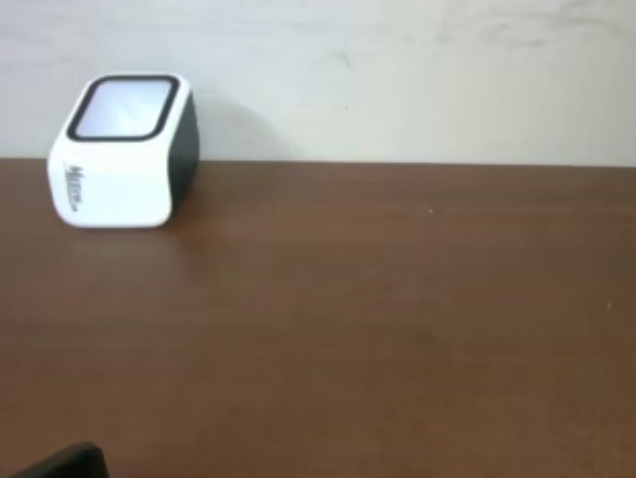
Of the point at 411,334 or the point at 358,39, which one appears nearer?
the point at 411,334

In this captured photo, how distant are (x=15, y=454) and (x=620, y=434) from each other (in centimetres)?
29.7

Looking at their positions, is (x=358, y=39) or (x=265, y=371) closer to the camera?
(x=265, y=371)

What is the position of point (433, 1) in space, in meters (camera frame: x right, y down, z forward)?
(0.100, -0.204, 0.558)

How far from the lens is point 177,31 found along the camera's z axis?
2.011 feet

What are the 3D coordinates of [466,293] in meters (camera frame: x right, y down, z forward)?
(0.099, 0.037, 0.430)

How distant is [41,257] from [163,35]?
0.741ft

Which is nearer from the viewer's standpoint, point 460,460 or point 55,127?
point 460,460

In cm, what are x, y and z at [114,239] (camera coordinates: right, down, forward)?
(-15.1, 0.0, 53.7)

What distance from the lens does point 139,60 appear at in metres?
0.632

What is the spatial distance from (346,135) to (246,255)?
0.189 meters

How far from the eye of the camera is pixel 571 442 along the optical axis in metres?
0.309

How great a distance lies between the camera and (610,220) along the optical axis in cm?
50.3

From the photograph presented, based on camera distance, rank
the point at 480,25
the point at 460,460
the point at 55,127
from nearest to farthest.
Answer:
the point at 460,460, the point at 480,25, the point at 55,127

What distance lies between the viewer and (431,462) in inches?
12.22

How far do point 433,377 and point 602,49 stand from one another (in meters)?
0.360

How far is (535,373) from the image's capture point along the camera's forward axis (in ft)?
1.170

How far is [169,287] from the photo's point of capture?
0.469 metres

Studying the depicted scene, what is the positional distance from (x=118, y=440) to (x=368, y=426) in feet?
0.405

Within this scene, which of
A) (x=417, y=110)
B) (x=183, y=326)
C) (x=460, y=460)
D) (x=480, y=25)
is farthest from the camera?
(x=417, y=110)

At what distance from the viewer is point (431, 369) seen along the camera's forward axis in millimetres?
369

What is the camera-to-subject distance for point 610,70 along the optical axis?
1.826 feet

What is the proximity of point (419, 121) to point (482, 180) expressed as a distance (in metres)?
0.082
